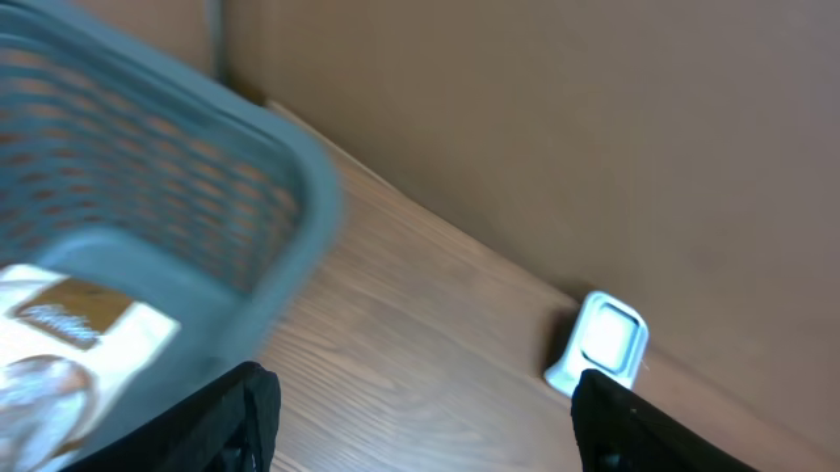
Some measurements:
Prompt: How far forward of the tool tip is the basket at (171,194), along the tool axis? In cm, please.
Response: 28.3cm.

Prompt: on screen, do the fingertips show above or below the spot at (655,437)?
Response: Above.

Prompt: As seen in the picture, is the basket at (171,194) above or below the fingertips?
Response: Above.

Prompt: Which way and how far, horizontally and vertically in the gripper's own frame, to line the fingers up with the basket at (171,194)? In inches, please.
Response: 8.7in to the left and 2.3in down.

